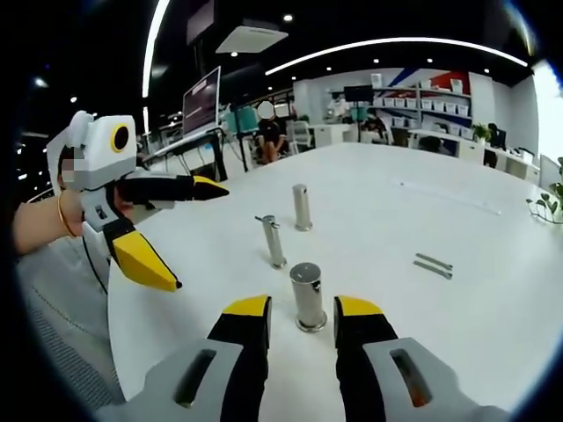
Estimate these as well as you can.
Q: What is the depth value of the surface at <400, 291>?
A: Estimated at 14.9 cm.
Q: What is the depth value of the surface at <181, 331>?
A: It's roughly 13.1 cm from the lens.
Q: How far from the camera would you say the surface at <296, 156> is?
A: Around 74.0 cm.
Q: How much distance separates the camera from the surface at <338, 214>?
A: The camera is 29.7 cm from the surface at <338, 214>.
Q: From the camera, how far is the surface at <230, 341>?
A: Maybe 6.6 cm.
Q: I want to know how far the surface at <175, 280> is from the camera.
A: The surface at <175, 280> sits about 7.6 cm away.
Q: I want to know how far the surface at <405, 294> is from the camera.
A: 14.4 cm, roughly.
